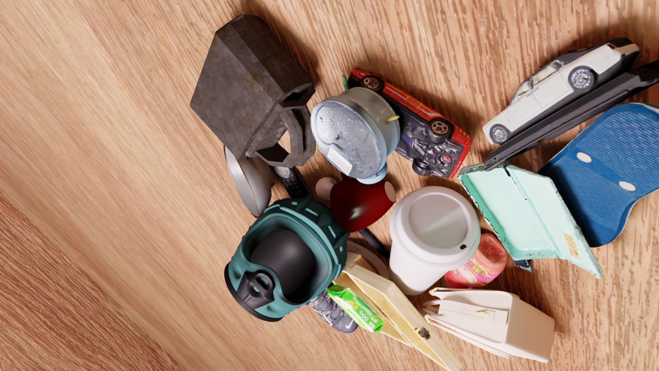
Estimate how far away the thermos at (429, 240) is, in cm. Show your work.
Opposite edges: (422, 187), (422, 293)
Real size across the line of sight ≈ 17.0 cm
Apparent size = 293 − 187 = 106 px
Focal length ≈ 470 px
Depth = focal length × real size / apparent size = 470 × 17.0 / 106 = 75.4 cm
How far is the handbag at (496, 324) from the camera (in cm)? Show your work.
Opposite edges: (429, 291), (552, 347)
Real size across the line of sight ≈ 23.3 cm
Apparent size = √((552 − 429)² + (347 − 291)²) = 135 px
Depth = focal length × real size / apparent size = 470 × 23.3 / 135 = 81.1 cm
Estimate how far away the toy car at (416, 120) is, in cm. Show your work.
Opposite edges: (346, 87), (460, 165)
Real size across the line of sight ≈ 18.5 cm
Apparent size = √((460 − 346)² + (165 − 87)²) = 138 px
Depth = focal length × real size / apparent size = 470 × 18.5 / 138 = 63.0 cm
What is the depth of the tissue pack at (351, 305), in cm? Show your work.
Opposite edges: (332, 285), (380, 331)
Real size across the line of sight ≈ 13.1 cm
Apparent size = √((380 − 332)² + (331 − 285)²) = 66 px
Depth = focal length × real size / apparent size = 470 × 13.1 / 66 = 93.3 cm
